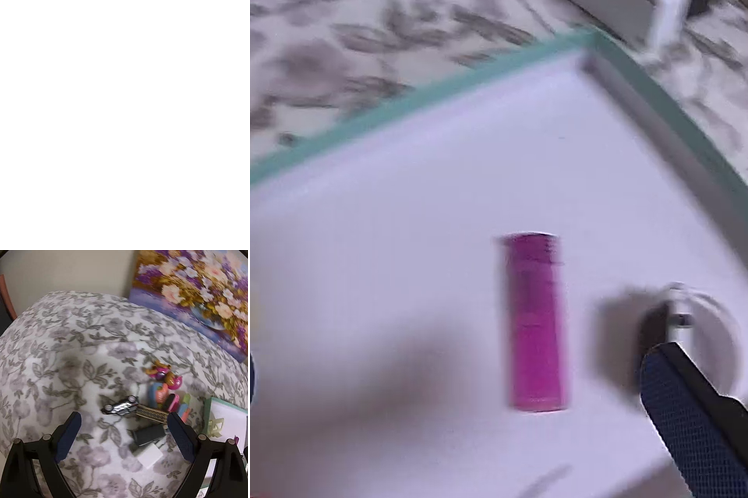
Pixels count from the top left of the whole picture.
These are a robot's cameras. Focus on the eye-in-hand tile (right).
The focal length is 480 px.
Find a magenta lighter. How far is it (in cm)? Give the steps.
Position in the image: (536, 319)
Opposite edges: (506, 324), (562, 321)
Size in pixels = √((562 − 506)² + (324 − 321)²) = 56 px
Actual size ≈ 2.5 cm
Depth = focal length × actual size / size in pixels = 480 × 2.5 / 56 = 21.4 cm
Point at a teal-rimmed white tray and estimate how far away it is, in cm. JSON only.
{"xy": [642, 176], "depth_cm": 23.7}
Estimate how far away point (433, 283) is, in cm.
22.1
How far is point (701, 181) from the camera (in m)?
0.22
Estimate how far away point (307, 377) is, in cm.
20.4
